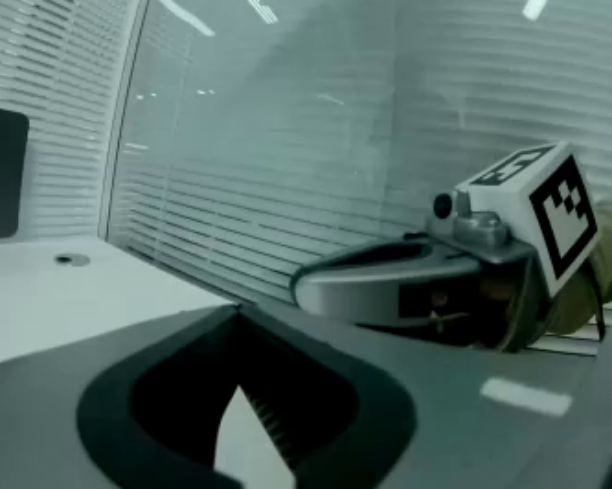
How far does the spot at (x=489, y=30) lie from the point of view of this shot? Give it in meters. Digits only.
0.338
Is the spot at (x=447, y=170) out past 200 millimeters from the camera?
yes
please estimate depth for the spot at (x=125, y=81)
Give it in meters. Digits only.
0.496
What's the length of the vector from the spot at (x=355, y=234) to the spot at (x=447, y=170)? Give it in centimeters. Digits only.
17.4
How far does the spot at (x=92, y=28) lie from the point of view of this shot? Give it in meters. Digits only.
0.366
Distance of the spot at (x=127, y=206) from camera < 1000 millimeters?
yes
